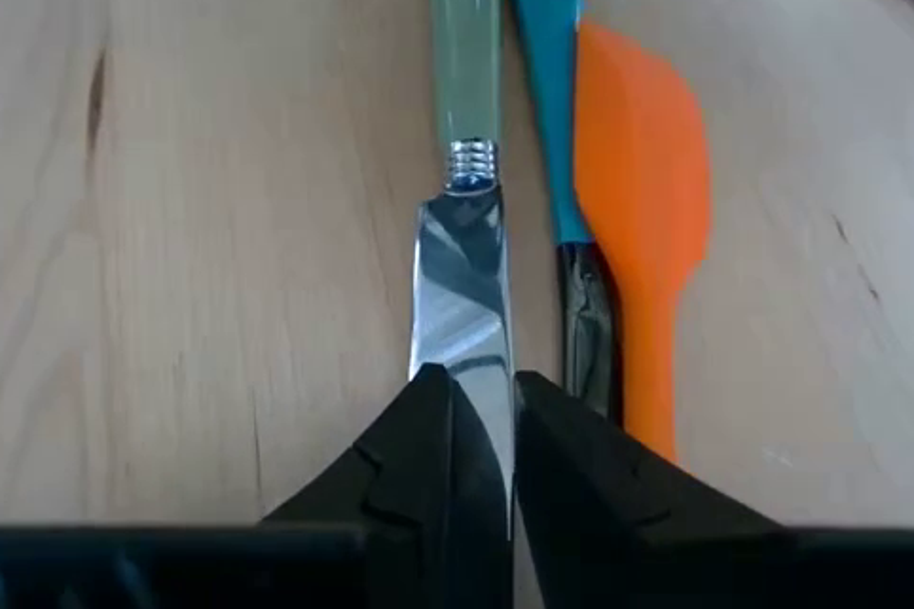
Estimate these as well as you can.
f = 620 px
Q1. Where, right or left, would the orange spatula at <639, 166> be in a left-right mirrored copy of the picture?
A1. left

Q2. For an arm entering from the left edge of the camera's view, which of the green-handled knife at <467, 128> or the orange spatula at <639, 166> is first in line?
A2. the green-handled knife

